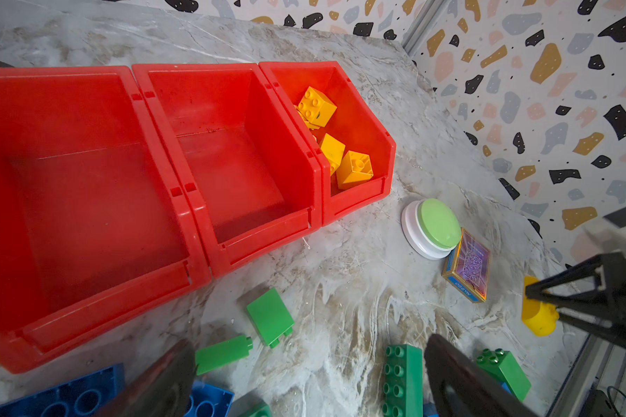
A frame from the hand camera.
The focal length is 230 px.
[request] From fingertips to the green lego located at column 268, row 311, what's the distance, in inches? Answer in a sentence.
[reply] The distance from the fingertips to the green lego located at column 268, row 311 is 5.2 in.
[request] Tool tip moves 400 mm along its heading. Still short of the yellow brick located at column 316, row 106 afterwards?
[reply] No
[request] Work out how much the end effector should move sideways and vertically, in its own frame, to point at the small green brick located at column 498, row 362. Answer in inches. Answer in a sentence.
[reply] In gripper coordinates, pointing the fingers straight at the small green brick located at column 498, row 362 calls for a shift of 8.8 in to the right and 6.8 in down.
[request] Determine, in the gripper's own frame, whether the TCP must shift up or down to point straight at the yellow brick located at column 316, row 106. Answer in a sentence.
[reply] For pointing at the yellow brick located at column 316, row 106, the required vertical shift in the tool frame is up.
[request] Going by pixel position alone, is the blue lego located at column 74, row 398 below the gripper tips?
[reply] Yes.
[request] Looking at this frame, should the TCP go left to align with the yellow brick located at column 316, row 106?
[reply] No
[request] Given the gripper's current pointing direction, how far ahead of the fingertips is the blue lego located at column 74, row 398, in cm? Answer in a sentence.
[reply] To be level with the blue lego located at column 74, row 398, the gripper must still advance 2.7 cm.
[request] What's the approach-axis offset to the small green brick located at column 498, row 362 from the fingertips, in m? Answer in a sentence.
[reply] The approach depth from the fingertips to the small green brick located at column 498, row 362 is about 0.110 m.
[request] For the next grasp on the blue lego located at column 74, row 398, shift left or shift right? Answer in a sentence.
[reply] Relative to the end effector, the blue lego located at column 74, row 398 falls on the left.
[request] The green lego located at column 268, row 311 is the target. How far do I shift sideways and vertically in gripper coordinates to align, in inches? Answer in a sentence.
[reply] The in-plane displacement from the gripper axis to the green lego located at column 268, row 311 amounts to 1.4 in to the left and 3.2 in down.
